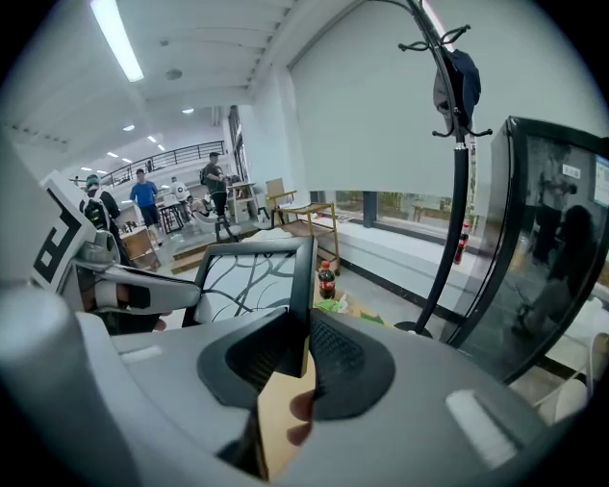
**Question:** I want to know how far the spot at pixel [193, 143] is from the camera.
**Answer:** Approx. 3.561m.

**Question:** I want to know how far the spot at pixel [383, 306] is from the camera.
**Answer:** Approx. 0.933m.

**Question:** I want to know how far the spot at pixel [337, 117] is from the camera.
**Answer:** Approx. 1.037m.

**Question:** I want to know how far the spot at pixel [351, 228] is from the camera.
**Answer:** Approx. 1.337m.

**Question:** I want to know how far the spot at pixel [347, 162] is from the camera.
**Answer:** Approx. 1.171m.

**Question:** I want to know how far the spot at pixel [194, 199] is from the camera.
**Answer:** Approx. 3.192m.

